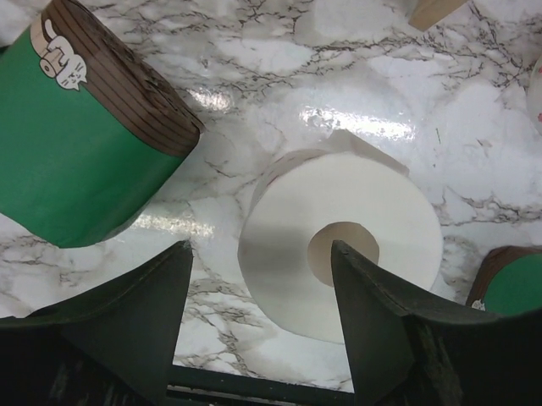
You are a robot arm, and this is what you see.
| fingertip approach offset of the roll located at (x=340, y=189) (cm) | 3.4 |
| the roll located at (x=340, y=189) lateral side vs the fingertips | right |
